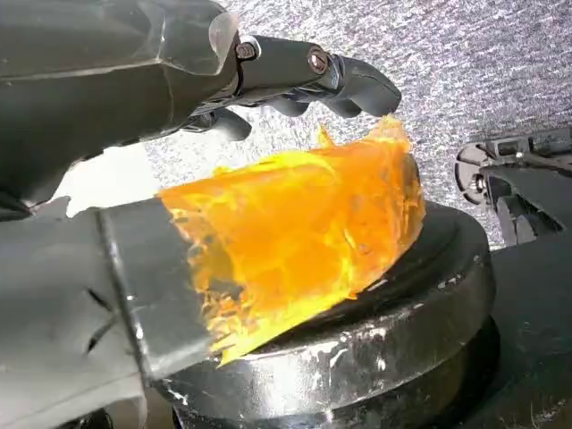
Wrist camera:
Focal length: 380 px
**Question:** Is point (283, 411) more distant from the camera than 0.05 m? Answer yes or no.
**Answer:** yes

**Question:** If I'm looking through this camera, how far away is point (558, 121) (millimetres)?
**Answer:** I'd estimate 445 mm.

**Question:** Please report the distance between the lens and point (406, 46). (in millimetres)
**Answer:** It's 537 mm away.

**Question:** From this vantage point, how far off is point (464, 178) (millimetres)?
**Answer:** 524 mm.

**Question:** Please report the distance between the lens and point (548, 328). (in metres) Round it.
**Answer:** About 0.11 m.

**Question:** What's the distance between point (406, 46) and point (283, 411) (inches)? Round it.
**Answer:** About 22 in apart.

